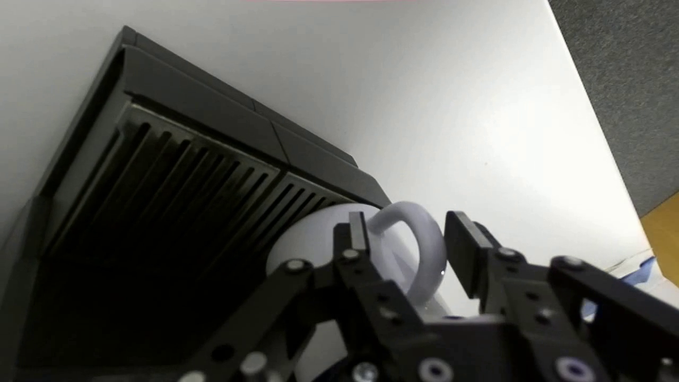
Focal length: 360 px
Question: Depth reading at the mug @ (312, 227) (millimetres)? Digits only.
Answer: 184

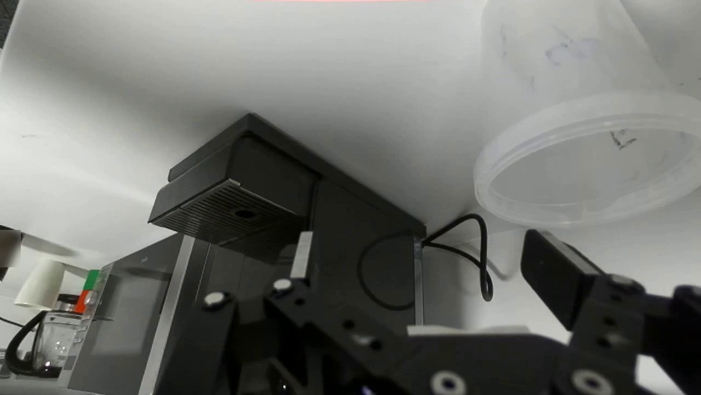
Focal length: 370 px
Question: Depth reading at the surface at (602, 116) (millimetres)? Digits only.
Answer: 150

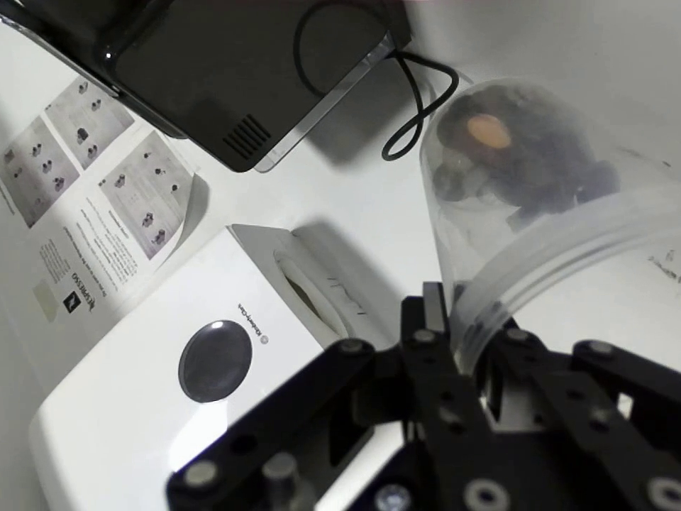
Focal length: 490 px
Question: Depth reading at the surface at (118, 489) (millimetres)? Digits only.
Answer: 474

